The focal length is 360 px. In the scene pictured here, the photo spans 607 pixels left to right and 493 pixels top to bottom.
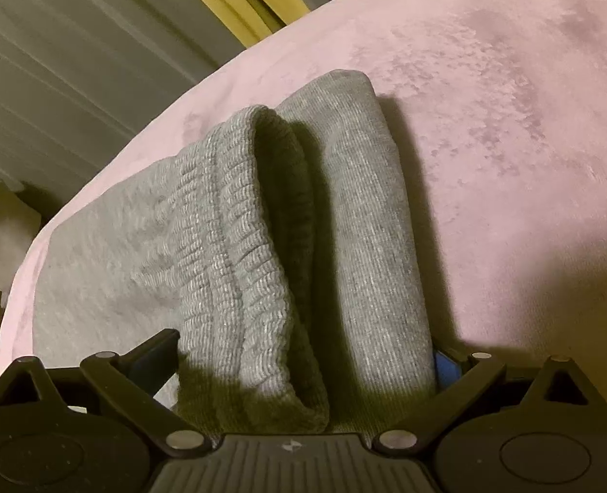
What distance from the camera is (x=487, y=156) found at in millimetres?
158

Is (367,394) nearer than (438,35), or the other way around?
(367,394)

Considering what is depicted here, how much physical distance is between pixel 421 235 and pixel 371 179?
48 mm

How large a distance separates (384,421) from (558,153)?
0.141 m

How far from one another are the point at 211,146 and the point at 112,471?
0.125 meters

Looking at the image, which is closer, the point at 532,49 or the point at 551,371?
the point at 551,371

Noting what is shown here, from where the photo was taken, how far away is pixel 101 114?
1.082m

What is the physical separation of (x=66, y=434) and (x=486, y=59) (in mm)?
253

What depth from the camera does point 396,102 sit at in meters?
0.207

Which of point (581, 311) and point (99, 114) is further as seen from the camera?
point (99, 114)

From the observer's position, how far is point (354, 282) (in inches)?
4.79

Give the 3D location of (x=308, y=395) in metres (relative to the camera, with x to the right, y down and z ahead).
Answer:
(0.002, 0.047, 0.106)

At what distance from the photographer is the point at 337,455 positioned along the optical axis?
53 mm

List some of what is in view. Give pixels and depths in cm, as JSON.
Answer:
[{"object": "pink cover", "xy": [529, 124], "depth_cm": 14.8}]

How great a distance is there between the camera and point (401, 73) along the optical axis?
0.215 m

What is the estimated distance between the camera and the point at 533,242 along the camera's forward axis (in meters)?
0.130

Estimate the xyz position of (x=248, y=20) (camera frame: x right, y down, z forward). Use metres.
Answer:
(-0.153, -0.649, 0.867)

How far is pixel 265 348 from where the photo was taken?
0.105m
